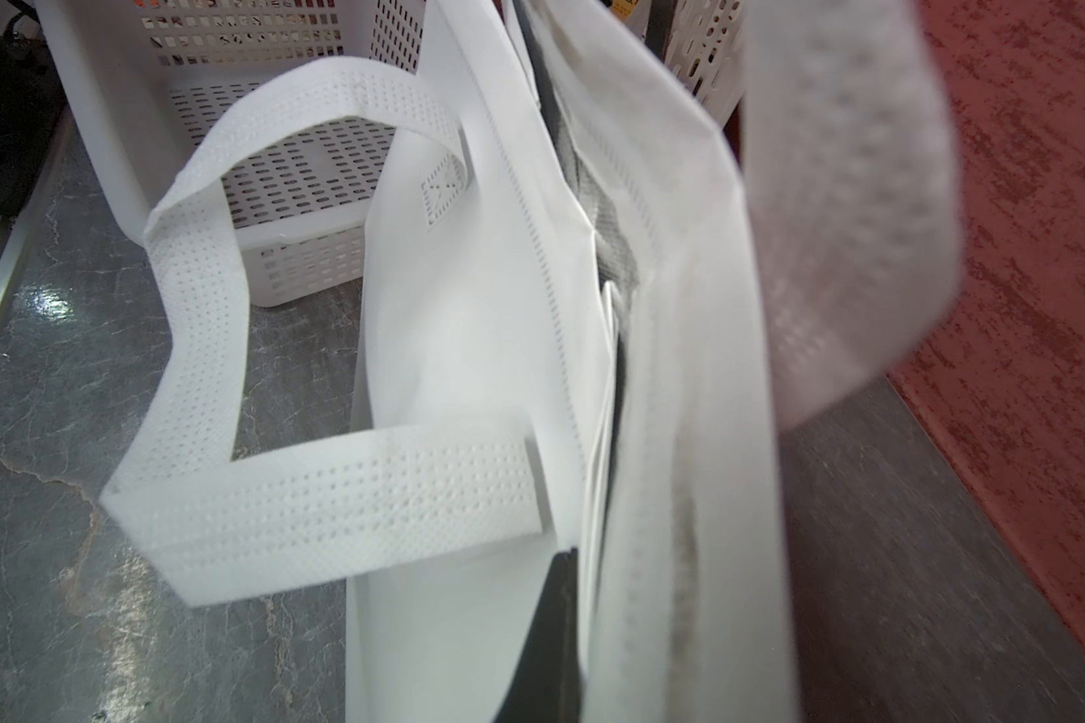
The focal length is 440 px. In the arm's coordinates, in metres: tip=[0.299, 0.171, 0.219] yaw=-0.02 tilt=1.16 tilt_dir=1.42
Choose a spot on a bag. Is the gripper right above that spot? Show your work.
Bag: pixel (453, 491)
Where the gripper would land: (471, 657)
Offset right in the picture ≈ -0.030 m
Offset up in the picture ≈ 0.012 m
Picture right, in the arm's axes = (cos(yaw), sin(yaw)) = (cos(-0.02), sin(-0.02)) = (1.000, -0.020)
Picture up, in the arm's axes = (-sin(yaw), cos(yaw)) = (0.020, 1.000)
Move = offset right × picture right + offset up × picture up = -0.030 × (1.000, -0.020) + 0.012 × (0.020, 1.000) = (-0.030, 0.013) m
New position = tip + move = (0.299, 0.171) + (-0.030, 0.013) = (0.269, 0.184) m
Distance to move = √((-0.030)² + 0.013²) = 0.033 m
Lined up (within 0.02 m)? 0.033 ≥ 0.02, so no
